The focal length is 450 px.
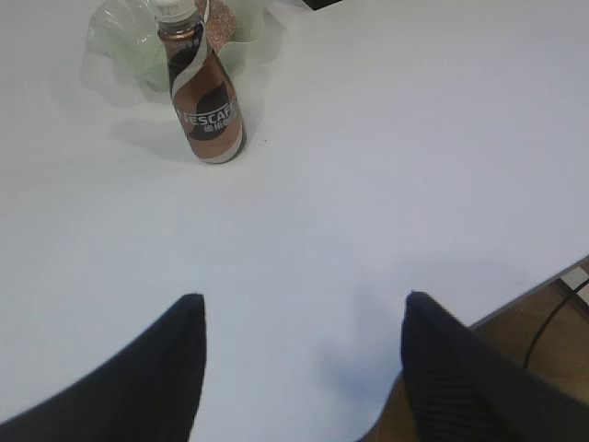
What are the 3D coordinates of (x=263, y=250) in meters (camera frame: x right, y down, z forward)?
(-0.027, 0.038, 0.389)

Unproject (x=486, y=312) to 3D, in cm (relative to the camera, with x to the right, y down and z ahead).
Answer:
(14.2, 7.9, 33.9)

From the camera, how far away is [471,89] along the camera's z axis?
48.0 centimetres

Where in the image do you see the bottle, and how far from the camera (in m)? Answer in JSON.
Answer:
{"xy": [204, 97], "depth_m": 0.387}

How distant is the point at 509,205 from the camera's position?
1.283 feet

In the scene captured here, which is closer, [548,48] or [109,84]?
[548,48]

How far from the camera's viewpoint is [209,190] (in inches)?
17.09

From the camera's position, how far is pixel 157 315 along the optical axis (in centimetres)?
36.3

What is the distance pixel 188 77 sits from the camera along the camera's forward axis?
37.4cm

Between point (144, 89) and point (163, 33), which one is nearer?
point (163, 33)

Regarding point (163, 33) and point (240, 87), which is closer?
point (163, 33)

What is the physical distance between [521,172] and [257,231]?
0.243m

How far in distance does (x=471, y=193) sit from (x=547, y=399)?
351mm

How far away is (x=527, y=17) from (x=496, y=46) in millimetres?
71

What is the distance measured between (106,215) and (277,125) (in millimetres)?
191

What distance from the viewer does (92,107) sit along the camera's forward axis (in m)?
0.525

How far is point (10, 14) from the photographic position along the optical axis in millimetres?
674

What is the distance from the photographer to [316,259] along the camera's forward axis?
1.244ft
